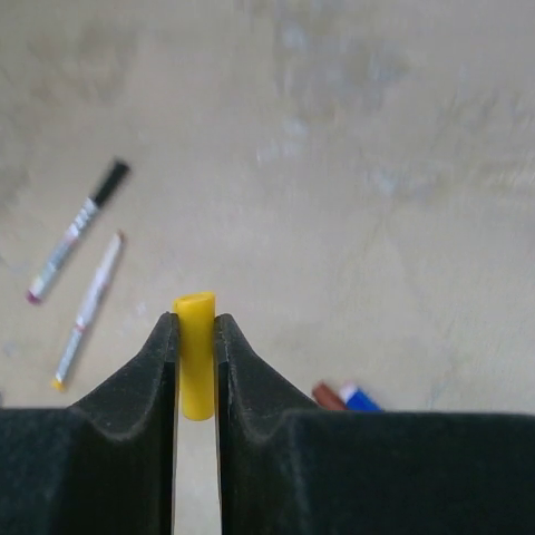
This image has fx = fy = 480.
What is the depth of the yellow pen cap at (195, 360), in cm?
14.0
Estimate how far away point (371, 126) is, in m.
0.32
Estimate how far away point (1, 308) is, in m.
0.43
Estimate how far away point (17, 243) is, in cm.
43.4
